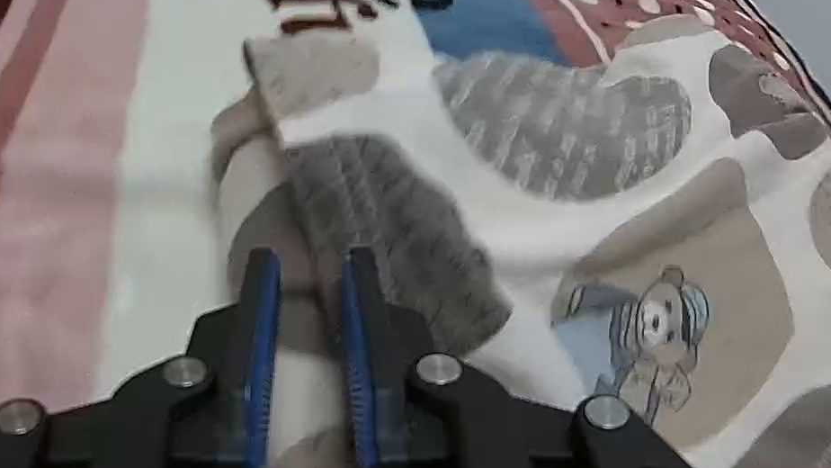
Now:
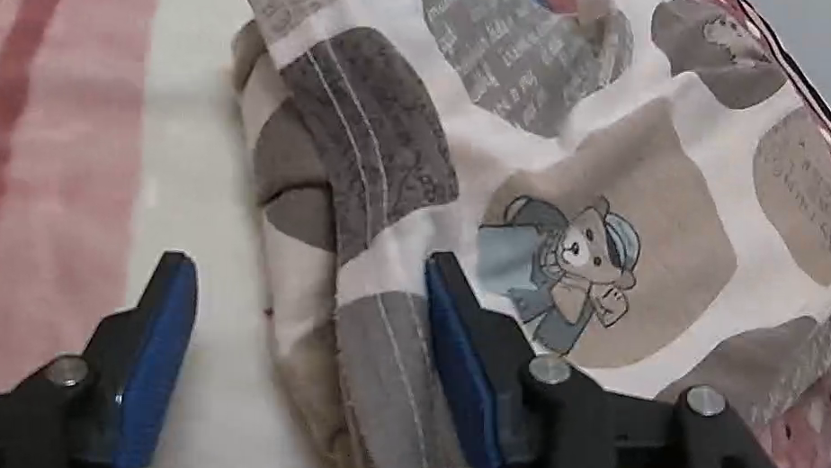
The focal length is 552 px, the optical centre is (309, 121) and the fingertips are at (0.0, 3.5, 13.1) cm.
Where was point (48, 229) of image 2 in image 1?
[18, 332]
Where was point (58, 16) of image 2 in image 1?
[35, 96]
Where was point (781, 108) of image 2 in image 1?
[828, 157]
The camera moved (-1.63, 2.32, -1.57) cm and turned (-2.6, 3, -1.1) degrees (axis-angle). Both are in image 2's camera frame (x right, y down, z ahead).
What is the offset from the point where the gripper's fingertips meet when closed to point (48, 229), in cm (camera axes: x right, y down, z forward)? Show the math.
In image 1: (18, 332)
Lens distortion: too large to triangulate
Depth ~ 15.7 cm
Right of the camera ~ -8.2 cm
Down from the camera ~ 3.4 cm
From the fingertips = (right, down, depth) - fingertips = (-8.2, 3.4, 15.7) - (0.0, 3.5, 13.1) = (-8.2, -0.1, 2.6) cm
Would closing now pinch that exact spot? no
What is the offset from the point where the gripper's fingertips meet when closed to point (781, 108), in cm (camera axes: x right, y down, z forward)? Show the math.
In image 1: (828, 157)
Lens distortion: too large to triangulate
Depth ~ 19.7 cm
Right of the camera ~ 23.2 cm
Down from the camera ~ -0.6 cm
From the fingertips = (right, down, depth) - fingertips = (23.2, -0.6, 19.7) - (0.0, 3.5, 13.1) = (23.2, -4.1, 6.6) cm
Would closing now pinch that exact spot? no
